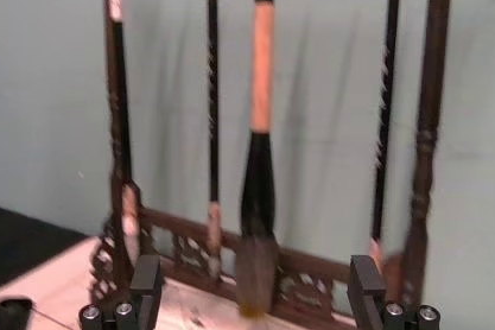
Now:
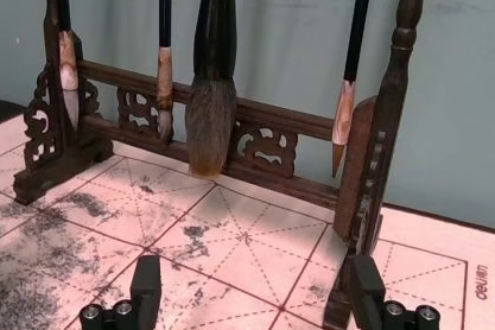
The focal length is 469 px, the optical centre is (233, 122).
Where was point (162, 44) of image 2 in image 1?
[211, 200]
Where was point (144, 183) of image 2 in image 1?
[195, 316]
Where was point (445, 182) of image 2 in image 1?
[483, 316]
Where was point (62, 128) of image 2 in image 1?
[122, 266]
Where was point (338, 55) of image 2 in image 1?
[369, 195]
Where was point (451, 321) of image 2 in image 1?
out of view
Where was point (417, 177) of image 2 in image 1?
[454, 310]
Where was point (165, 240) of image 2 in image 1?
out of view
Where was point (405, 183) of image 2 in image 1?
[443, 316]
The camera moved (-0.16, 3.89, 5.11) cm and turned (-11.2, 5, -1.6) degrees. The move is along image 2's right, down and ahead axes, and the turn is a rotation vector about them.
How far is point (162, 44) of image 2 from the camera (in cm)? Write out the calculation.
Match in image 1: (211, 200)
Lens distortion: small
With the camera's turn undone = (211, 200) rotated by (11.2, -5, 1.6) degrees = (169, 107)
Shift in y = 107 - 44 = 63 px
Pixels from centre = 107 - 122 = -15 px
Depth = (focal length · move down - pixels from centre · move ahead) / shift = (469 · 3.89 - (-15) · 5.11) / 63 = (1824.41 - (-76.65)) / 63 = 1901.06 / 63 = 30.2 cm
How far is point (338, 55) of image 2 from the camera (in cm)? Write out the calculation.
Match in image 1: (369, 195)
Lens distortion: small
With the camera's turn undone = (369, 195) rotated by (11.2, -5, 1.6) degrees = (323, 105)
Shift in y = 105 - 55 = 50 px
Pixels from centre = 105 - 122 = -17 px
Depth = (focal length · move down - pixels from centre · move ahead) / shift = (469 · 3.89 - (-17) · 5.11) / 50 = (1824.41 - (-86.87)) / 50 = 1911.28 / 50 = 38.2 cm
